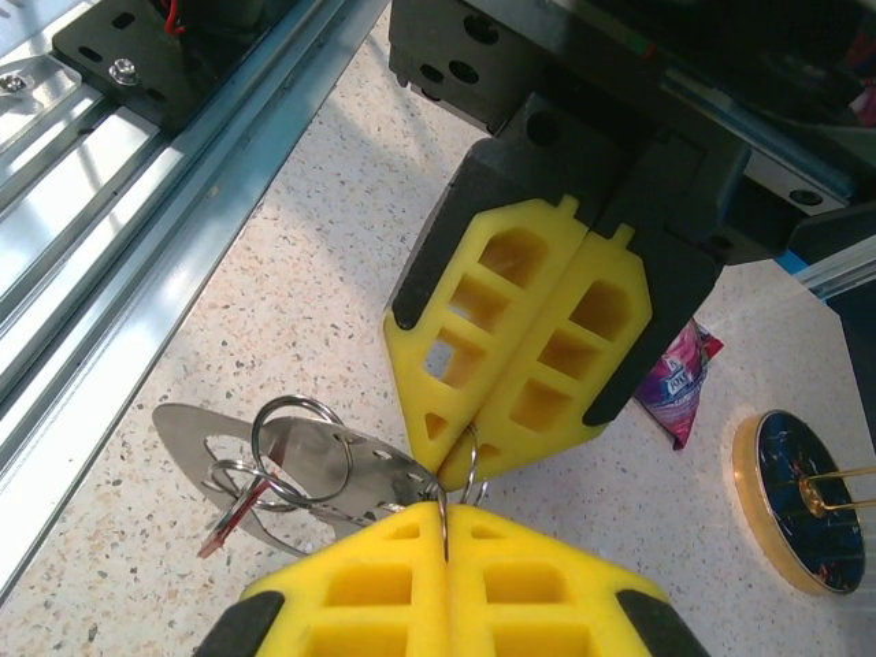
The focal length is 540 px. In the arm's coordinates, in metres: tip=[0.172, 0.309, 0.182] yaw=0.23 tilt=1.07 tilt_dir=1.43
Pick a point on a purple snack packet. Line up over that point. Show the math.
Purple snack packet: pixel (667, 393)
Spot straight below the gripper: (220, 584)
Gap right in the picture ≈ 0.293 m
Gap up in the picture ≈ 0.137 m
Picture right, in the arm's axes = (cos(yaw), sin(yaw)) = (cos(0.23), sin(0.23)) = (0.974, 0.228)
Picture up, in the arm's axes = (-sin(yaw), cos(yaw)) = (-0.228, 0.974)
Move = gap right × picture right + gap up × picture up = 0.293 × (0.974, 0.228) + 0.137 × (-0.228, 0.974) = (0.254, 0.200) m
Goal = tip + move = (0.172, 0.309) + (0.254, 0.200) = (0.426, 0.509) m
Length of the move = √(0.254² + 0.200²) = 0.323 m
Lined up before moving (within 0.02 m)? 0.323 ≥ 0.02, so no
